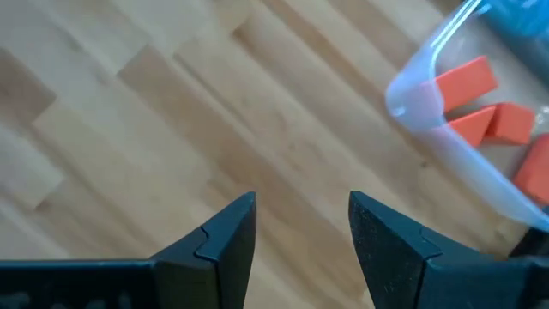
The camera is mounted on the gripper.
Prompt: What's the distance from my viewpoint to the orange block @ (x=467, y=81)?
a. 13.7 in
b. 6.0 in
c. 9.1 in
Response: c. 9.1 in

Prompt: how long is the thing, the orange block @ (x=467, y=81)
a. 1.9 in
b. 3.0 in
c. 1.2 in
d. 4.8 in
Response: a. 1.9 in

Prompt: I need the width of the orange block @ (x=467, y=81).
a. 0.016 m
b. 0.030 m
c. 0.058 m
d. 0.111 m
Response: b. 0.030 m

